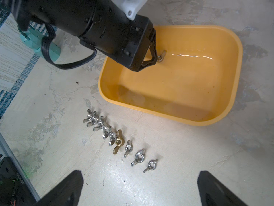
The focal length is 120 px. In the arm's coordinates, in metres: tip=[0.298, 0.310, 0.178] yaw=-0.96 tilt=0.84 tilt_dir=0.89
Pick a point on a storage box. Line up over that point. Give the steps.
Storage box: pixel (232, 98)
Spot straight below the gripper: (165, 164)
Offset right in the picture ≈ 0.109 m
Offset up in the picture ≈ 0.087 m
Picture right, in the arm's axes = (cos(yaw), sin(yaw)) = (cos(-0.96), sin(-0.96)) = (0.574, -0.819)
Picture up, in the arm's axes = (-sin(yaw), cos(yaw)) = (0.819, 0.574)
Move = offset right × picture right + offset up × picture up = 0.109 × (0.574, -0.819) + 0.087 × (0.819, 0.574) = (0.134, -0.039) m
Target = tip + move = (0.298, 0.310) + (0.134, -0.039) = (0.432, 0.271) m
Distance to move = √(0.134² + (-0.039)²) = 0.140 m
Lined up already (within 0.02 m)? 0.140 ≥ 0.02, so no
